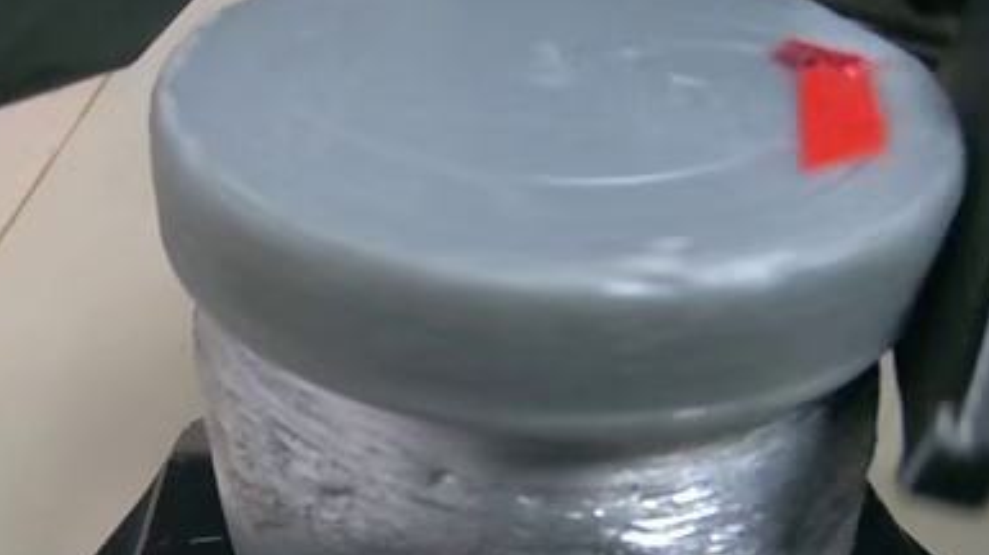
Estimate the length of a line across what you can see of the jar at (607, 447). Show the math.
Physical size ~ 3.9 cm
Endpoints: (217, 469), (871, 433)
Size in pixels = sqrt((871 - 217)**2 + (469 - 433)**2) = 655 px
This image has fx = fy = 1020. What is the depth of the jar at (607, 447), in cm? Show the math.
Depth = focal length * physical size / size in pixels = 1020 * 3.9 / 655 = 6.1 cm
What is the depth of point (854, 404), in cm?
5.6
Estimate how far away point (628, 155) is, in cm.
5.4
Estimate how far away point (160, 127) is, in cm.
5.6
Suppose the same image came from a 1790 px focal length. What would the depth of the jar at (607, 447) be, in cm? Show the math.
Depth = focal length * physical size / size in pixels = 1790 * 3.9 / 655 = 10.7 cm
